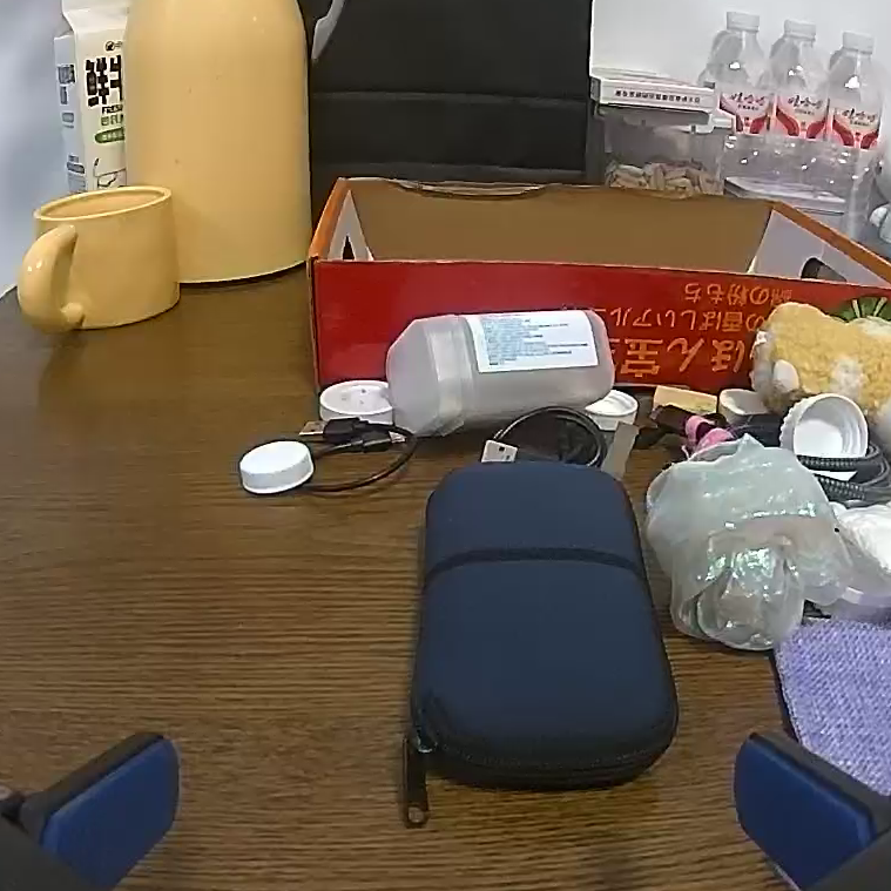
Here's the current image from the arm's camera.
In the camera view, which way is the red cardboard box @ column 682, row 282 from the navy fabric case @ column 538, row 674: left or right? Answer: Right
So the gripper opens to 10 cm. Is the navy fabric case @ column 538, row 674 too wide for it? Answer: No
Going by the photo, to move the navy fabric case @ column 538, row 674 to where the white bottle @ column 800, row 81 is, would you go right or left? Answer: Right
From the red cardboard box @ column 682, row 282, which vertical direction in the image leads to the white bottle? Say up or down. Answer: Up
Should the navy fabric case @ column 538, row 674 go down or up in the frame in order to reach the white bottle? Answer: Up
The navy fabric case @ column 538, row 674 is staying where it is; to get the white bottle there, must it go farther from the camera or closer to it? Answer: Closer
